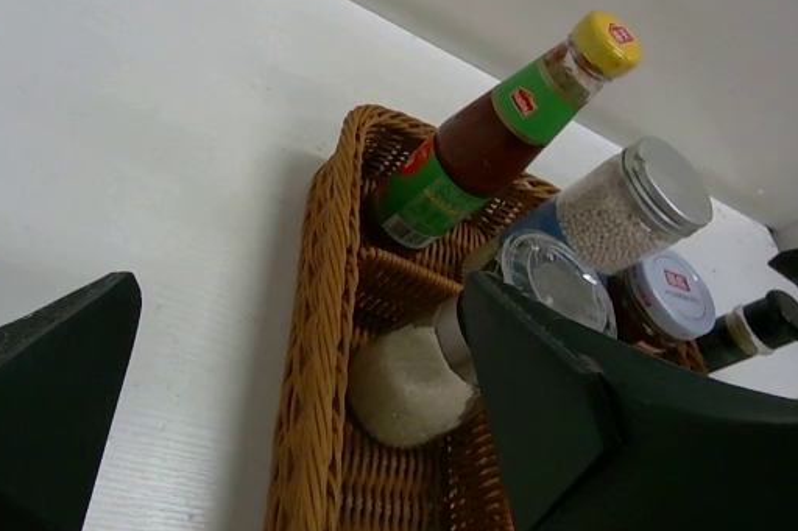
1. Need the left-right offset of the wicker tray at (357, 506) wrt the fingertips.
25 millimeters to the right
2. How far should you strafe to line up with the sauce bottle at (490, 140)?
97 millimeters to the right
3. How far to the side of the end effector does the jar at (642, 201) lie?
175 millimeters to the right
4. How far forward is the jar at (642, 201), measured from the fingertips along where the gripper points?
approx. 126 millimeters
